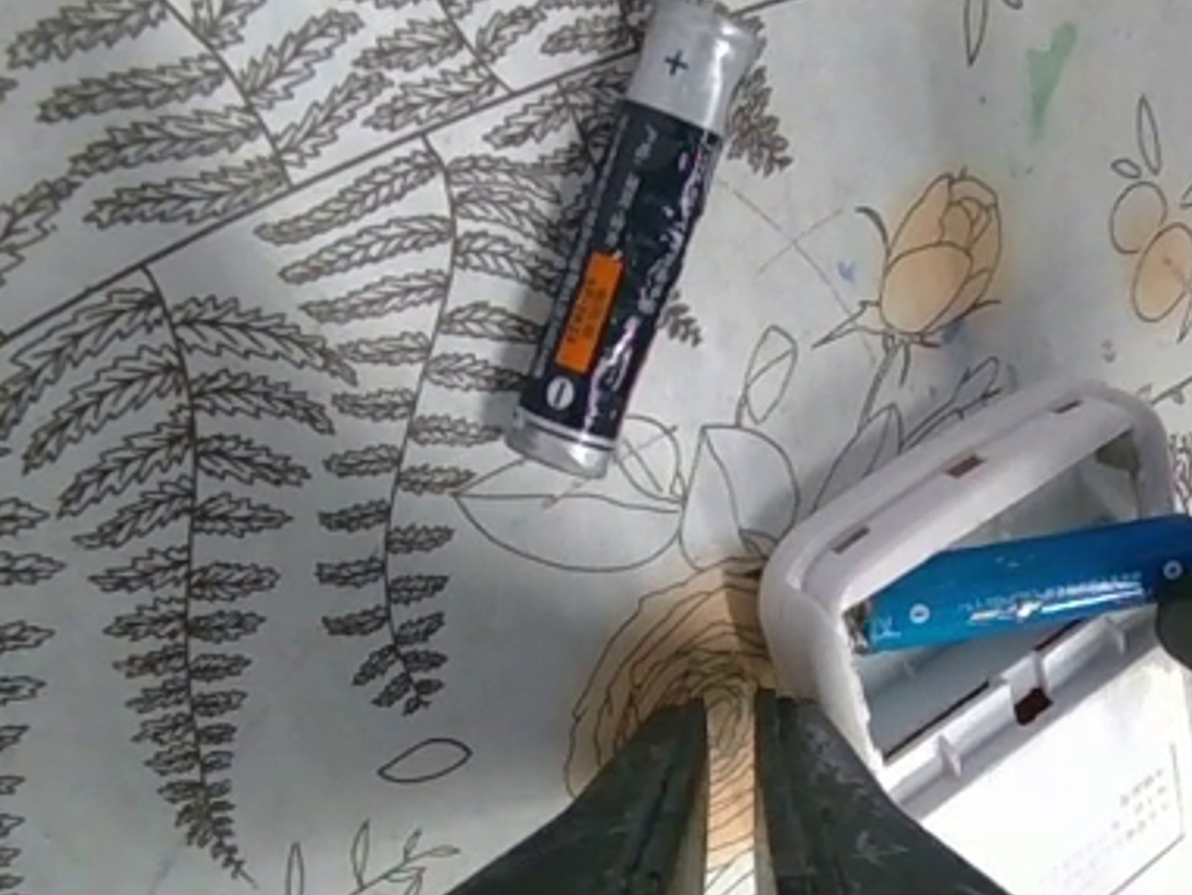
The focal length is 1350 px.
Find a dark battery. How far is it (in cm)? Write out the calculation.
Pixel: (696, 57)
Endpoints: (550, 465), (714, 8)
Apparent size = sqrt((714 - 550)^2 + (465 - 8)^2) = 486 px
True size: about 4.1 cm
Distance = focal length * true size / apparent size = 1350 * 4.1 / 486 = 11.4 cm
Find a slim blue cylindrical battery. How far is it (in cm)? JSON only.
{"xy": [990, 589], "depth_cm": 14.8}
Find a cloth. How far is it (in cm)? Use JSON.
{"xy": [14, 589], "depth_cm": 10.7}
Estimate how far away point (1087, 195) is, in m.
0.16
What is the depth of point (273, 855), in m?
0.13
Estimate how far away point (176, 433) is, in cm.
11.0
